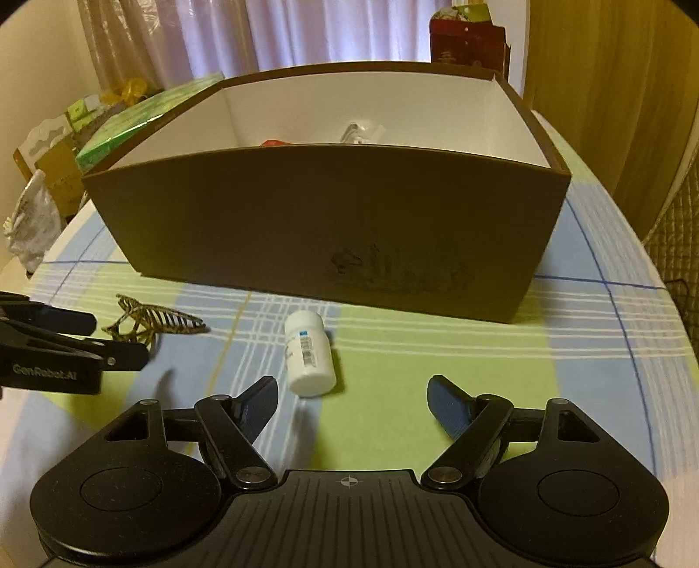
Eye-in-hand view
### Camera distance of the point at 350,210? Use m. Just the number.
0.163

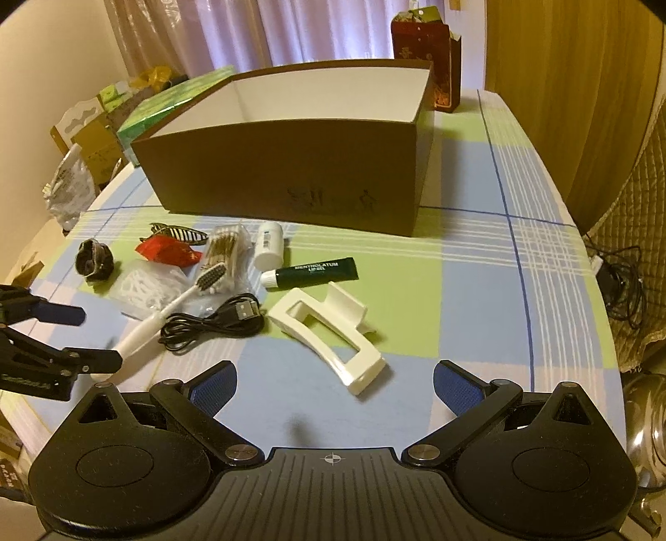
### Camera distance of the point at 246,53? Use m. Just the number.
1.158

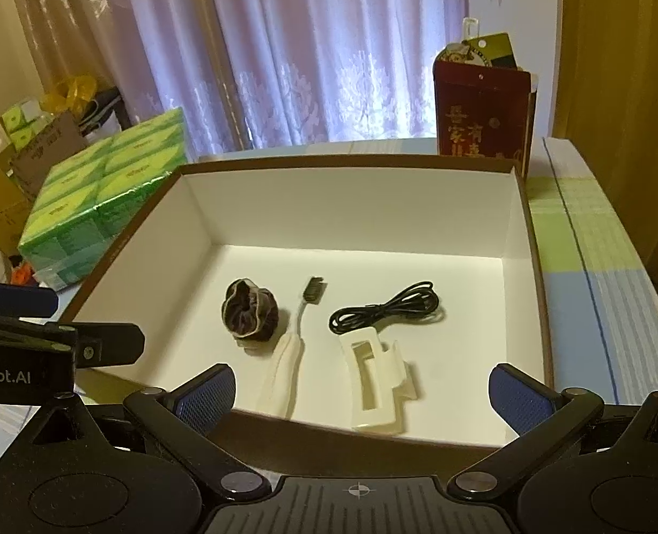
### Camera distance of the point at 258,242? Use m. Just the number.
0.446

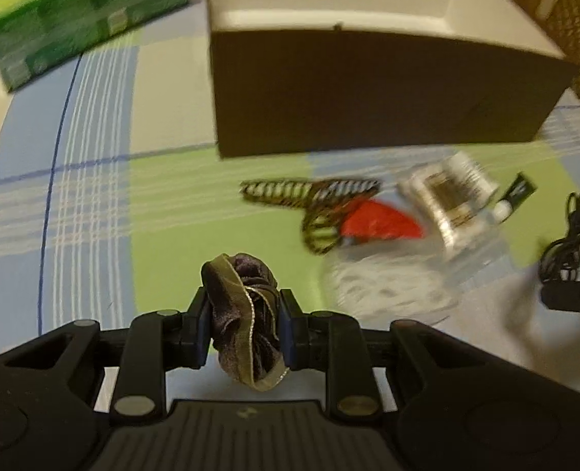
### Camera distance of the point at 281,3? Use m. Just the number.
0.407

